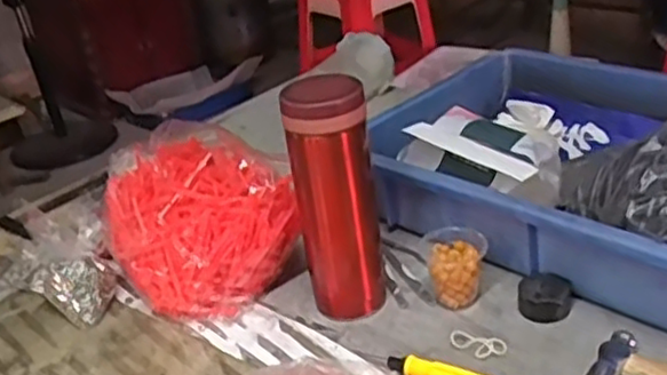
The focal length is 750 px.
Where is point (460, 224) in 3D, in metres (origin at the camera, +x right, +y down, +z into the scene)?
(0.106, 0.031, 0.630)

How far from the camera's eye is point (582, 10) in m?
2.633

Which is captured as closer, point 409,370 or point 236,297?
point 409,370

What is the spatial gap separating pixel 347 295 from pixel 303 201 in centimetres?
9.0

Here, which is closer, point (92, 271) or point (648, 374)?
point (648, 374)

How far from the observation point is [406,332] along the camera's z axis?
0.574m

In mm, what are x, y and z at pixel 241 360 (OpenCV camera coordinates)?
(-69, 130, 564)

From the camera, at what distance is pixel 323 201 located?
55.9 cm

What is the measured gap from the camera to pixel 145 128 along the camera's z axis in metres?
2.848

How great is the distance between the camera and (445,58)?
228.9cm

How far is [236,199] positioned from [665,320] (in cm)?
32.8

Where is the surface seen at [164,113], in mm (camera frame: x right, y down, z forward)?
(-577, -252, 2565)

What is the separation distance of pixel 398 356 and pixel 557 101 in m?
0.403

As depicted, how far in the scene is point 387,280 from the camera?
62.6cm

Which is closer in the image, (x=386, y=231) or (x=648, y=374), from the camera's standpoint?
(x=648, y=374)

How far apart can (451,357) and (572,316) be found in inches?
3.96

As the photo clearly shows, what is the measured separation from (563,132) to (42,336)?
22.19 inches

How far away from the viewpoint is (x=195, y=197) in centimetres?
60.6

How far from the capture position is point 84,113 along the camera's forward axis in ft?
8.958

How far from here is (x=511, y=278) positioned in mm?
617

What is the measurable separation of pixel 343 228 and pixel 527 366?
0.166m

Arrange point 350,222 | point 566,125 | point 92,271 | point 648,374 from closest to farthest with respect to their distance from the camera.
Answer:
point 648,374 → point 350,222 → point 92,271 → point 566,125

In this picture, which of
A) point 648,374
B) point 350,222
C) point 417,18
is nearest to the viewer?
point 648,374
